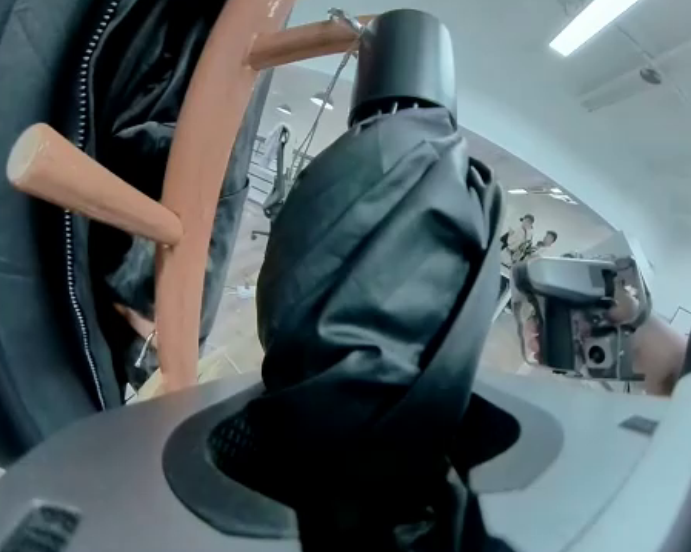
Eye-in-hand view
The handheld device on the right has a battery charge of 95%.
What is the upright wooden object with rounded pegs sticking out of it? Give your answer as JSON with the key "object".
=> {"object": "coat rack"}
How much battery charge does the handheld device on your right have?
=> 95% charge
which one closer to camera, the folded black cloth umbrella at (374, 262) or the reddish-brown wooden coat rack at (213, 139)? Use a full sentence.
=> Measured from the camera, the closer of the folded black cloth umbrella at (374, 262) and the reddish-brown wooden coat rack at (213, 139) is the folded black cloth umbrella.
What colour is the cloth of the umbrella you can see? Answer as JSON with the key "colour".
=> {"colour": "black"}
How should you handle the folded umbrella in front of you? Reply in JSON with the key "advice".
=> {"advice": "Grip it firmly around the wrapped cloth without crushing the ribs, and keep it closed while moving it."}
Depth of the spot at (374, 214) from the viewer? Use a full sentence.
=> Relative to the camera, the spot at (374, 214) sits at a depth of 6.9 cm.
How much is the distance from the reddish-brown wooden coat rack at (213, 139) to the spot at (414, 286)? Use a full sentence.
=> In the real scene, the reddish-brown wooden coat rack at (213, 139) and the spot at (414, 286) are separated by 12.0 cm, point to point.
